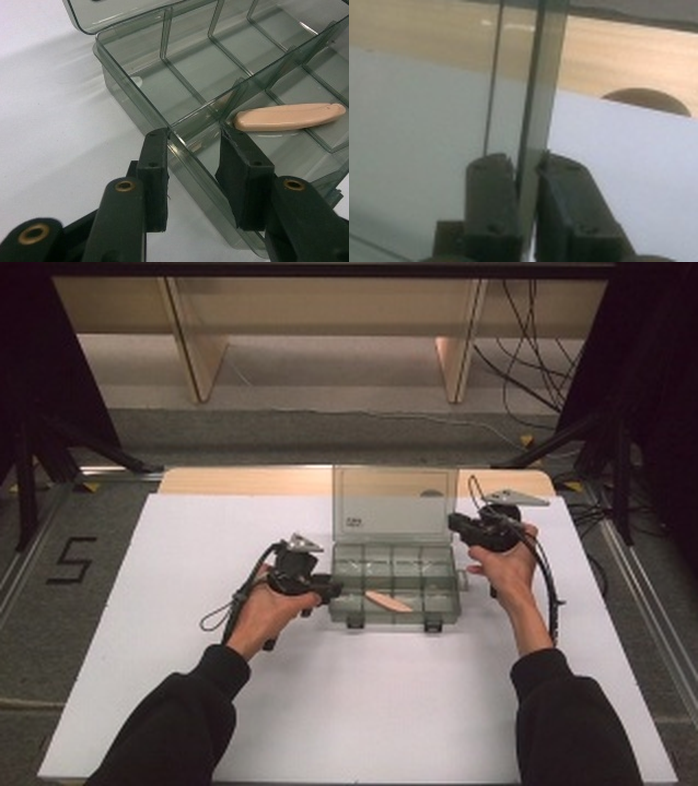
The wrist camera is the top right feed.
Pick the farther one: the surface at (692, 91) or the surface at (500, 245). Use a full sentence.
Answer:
Of the surface at (692, 91) and the surface at (500, 245), the one sitting further away is the surface at (692, 91).
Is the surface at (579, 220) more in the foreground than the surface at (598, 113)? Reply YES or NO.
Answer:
YES
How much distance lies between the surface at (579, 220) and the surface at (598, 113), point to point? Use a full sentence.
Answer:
The surface at (598, 113) lies at a distance from the surface at (579, 220) of about 149 mm.
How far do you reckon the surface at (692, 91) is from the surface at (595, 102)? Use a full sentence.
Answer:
The straight-line distance between the surface at (692, 91) and the surface at (595, 102) is 63 mm.
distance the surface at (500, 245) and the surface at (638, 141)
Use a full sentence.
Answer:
A straight line from the surface at (500, 245) to the surface at (638, 141) would be 146 mm long.
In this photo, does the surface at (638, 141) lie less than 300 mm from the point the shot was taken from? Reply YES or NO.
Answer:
YES
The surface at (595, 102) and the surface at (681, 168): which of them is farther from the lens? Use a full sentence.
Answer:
Of the surface at (595, 102) and the surface at (681, 168), the more remote from the camera is the surface at (595, 102).
